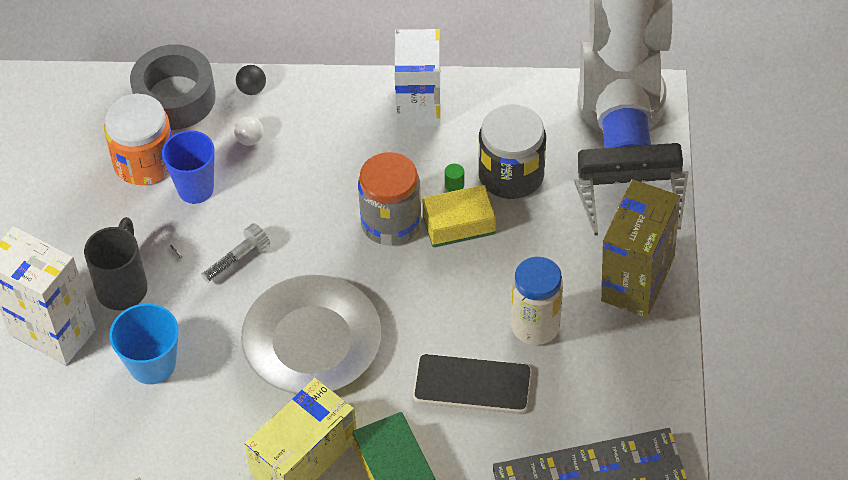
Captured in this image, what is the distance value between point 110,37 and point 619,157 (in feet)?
4.637

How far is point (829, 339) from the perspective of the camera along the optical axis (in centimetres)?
318.0

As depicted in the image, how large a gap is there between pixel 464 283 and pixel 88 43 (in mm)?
1318

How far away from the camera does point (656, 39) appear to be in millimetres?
2488

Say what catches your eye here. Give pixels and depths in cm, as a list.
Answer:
- mug (116, 266): 252.9 cm
- jar (137, 138): 252.6 cm

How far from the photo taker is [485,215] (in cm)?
252.3

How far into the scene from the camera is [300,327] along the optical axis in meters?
2.474

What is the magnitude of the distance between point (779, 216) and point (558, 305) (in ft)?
3.382

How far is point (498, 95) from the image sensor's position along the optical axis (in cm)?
268.4

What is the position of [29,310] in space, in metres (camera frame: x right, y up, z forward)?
(-0.486, -0.087, 2.374)

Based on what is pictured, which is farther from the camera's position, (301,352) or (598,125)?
(598,125)

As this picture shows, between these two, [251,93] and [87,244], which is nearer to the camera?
[87,244]

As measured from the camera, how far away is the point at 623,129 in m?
2.476

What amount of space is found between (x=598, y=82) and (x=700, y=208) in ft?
2.858

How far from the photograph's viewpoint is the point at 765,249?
3282 mm

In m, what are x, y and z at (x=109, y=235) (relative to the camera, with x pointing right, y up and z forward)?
(-0.403, 0.006, 2.469)

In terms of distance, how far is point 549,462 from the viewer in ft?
7.687

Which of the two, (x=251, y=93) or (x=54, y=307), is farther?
(x=251, y=93)
